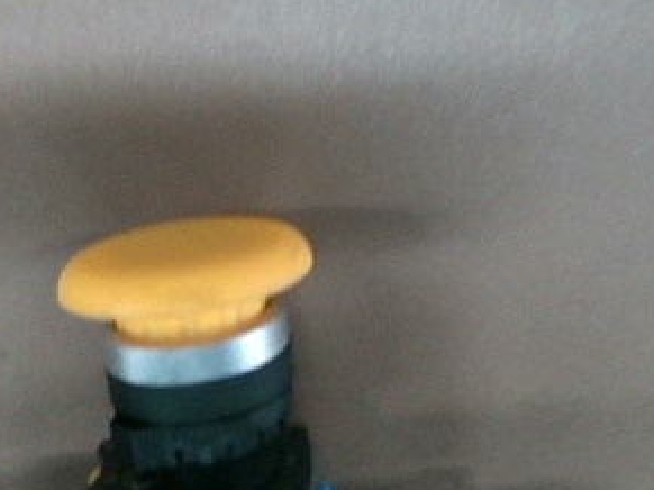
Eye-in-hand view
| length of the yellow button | 0.038 metres |
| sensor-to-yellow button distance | 0.128 metres |
